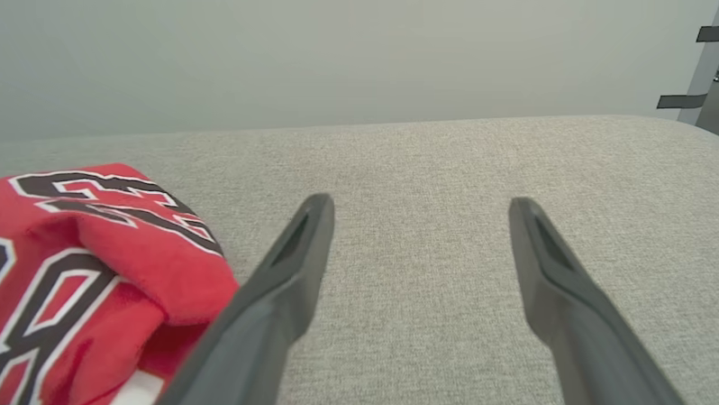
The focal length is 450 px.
Between the point at (208, 11) and the point at (392, 189), the one more in the foreground is the point at (392, 189).
Looking through the camera, the point at (248, 67) is about 48.1 centimetres away.
The vector from the point at (121, 87) to the point at (392, 189) has a length of 35.9 centimetres.
The distance between the lens and the point at (342, 86) is 50.0 centimetres.
